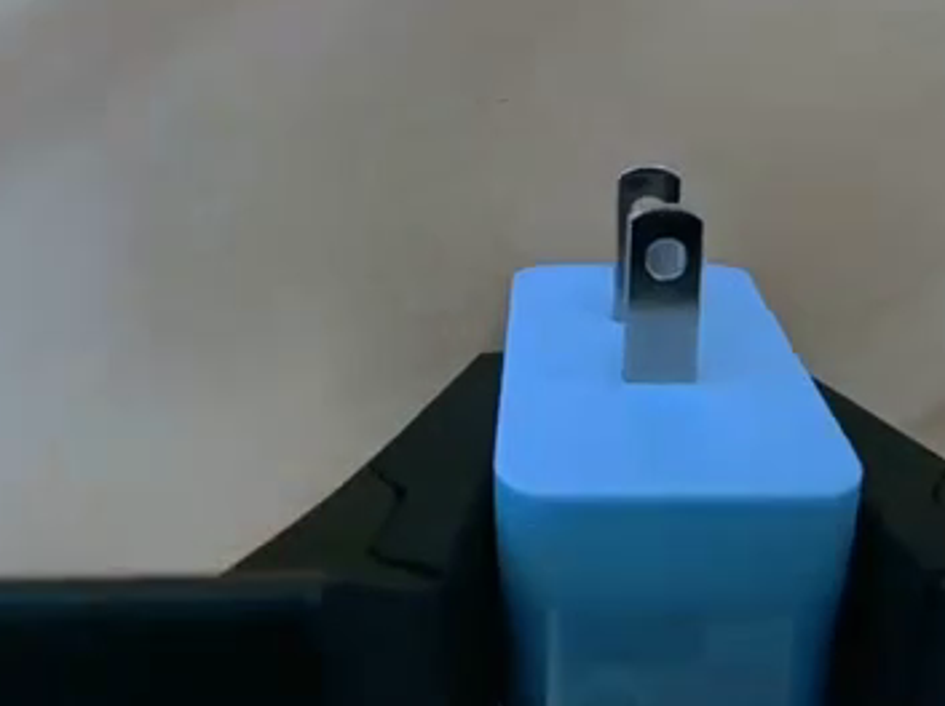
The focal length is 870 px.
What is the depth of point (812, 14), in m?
0.10
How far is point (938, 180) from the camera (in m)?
0.10
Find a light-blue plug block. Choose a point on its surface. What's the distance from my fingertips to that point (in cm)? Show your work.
Where the fingertips would meet: at (621, 393), depth ≈ 11.0 cm
Light-blue plug block: at (675, 485), depth ≈ 6.2 cm
Ahead = object depth − fingertip depth = 6.2 − 11.0 = -4.8 cm
Right of the fingertips ≈ 0.0 cm
Down from the fingertips ≈ -0.1 cm
Straight-line distance = √(ahead² + right² + down²) = √((-4.8)² + 0.0² + (-0.1)²) = 4.8 cm
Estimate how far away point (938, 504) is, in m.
0.07
